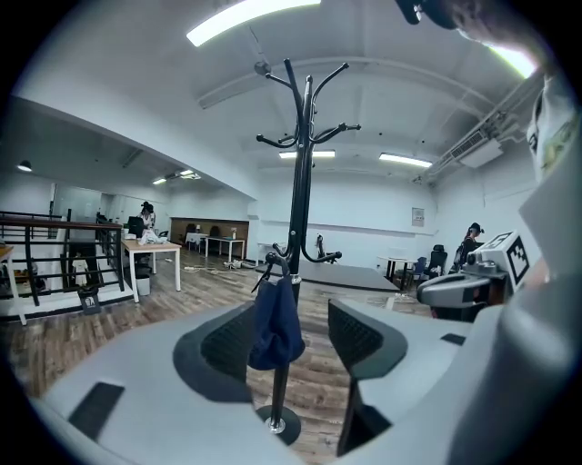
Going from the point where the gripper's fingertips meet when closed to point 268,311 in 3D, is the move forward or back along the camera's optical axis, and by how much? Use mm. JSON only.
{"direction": "forward", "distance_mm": 96}

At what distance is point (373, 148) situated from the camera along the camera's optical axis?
8.462 ft

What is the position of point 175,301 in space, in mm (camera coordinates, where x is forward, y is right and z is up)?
(1437, -1604, -960)

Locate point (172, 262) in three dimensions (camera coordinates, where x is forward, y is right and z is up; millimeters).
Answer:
(2922, -3147, -803)

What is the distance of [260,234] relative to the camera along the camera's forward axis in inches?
165.19

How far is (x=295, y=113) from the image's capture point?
6.947 feet

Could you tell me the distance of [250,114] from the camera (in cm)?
217.4

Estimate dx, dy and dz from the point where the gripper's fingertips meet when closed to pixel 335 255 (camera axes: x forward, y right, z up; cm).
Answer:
(26.7, 11.7, -1.2)

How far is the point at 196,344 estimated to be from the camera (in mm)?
44

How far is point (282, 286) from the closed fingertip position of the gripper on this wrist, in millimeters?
127

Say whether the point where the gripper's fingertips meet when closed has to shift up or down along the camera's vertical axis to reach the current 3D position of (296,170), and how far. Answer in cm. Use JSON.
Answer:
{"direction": "up", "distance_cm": 21.9}

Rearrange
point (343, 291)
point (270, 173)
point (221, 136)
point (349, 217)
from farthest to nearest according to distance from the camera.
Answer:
point (270, 173) → point (349, 217) → point (221, 136) → point (343, 291)

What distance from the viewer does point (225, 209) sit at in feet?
14.349

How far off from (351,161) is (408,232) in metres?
2.486

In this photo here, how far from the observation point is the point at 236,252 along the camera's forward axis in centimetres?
437.2

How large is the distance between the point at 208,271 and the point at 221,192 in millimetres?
2780

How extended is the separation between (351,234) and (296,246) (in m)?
3.591

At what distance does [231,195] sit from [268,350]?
4793mm

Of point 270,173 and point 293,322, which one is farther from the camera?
point 270,173

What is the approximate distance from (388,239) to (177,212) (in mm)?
7844

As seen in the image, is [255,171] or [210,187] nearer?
[255,171]

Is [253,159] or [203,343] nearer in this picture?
[203,343]

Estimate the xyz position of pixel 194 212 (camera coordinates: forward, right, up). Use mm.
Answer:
(4718, -3817, 780)

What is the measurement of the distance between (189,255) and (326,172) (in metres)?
5.136

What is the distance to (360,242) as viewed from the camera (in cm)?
348.6

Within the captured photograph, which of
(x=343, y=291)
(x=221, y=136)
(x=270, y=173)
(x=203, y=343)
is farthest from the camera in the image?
(x=270, y=173)

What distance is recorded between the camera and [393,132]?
78.44 inches
